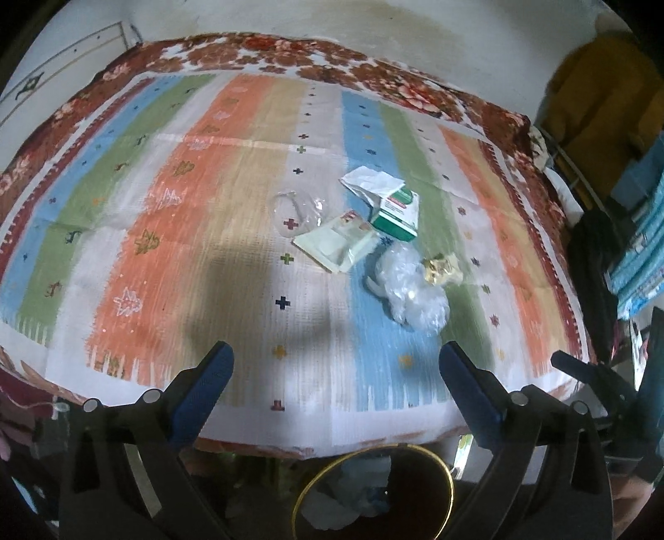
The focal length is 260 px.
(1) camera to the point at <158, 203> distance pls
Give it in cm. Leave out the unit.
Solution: 29.5
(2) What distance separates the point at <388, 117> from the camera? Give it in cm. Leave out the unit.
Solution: 61.6
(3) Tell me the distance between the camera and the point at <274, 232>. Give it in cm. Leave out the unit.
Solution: 32.4
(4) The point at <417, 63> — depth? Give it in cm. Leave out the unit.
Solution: 78.1
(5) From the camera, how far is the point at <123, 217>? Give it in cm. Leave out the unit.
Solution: 26.6
